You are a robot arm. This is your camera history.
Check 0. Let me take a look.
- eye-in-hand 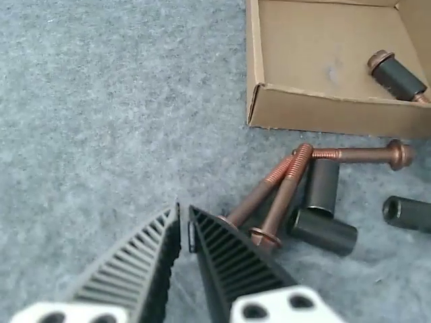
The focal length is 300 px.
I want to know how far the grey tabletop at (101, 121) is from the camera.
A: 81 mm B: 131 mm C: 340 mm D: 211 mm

D

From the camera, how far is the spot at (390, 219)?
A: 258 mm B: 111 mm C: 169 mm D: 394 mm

C

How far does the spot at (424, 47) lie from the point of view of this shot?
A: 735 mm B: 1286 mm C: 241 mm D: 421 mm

C

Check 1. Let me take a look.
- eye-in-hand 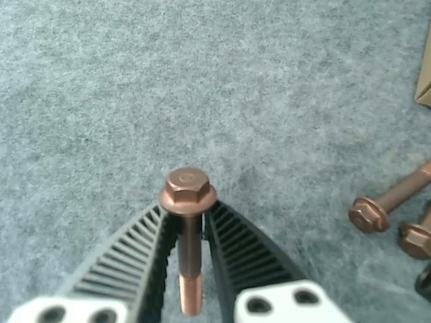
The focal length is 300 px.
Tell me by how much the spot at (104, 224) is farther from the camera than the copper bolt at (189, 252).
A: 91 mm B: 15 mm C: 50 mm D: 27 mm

C

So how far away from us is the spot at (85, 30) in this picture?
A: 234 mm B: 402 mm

A

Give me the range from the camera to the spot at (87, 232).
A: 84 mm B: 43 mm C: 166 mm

C

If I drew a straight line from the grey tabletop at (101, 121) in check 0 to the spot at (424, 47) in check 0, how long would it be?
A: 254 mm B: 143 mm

A

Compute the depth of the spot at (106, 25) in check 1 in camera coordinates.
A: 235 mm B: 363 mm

A

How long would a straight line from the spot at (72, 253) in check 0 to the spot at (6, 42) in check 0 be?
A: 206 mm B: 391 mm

A

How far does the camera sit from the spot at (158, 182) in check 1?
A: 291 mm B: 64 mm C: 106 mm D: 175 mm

D

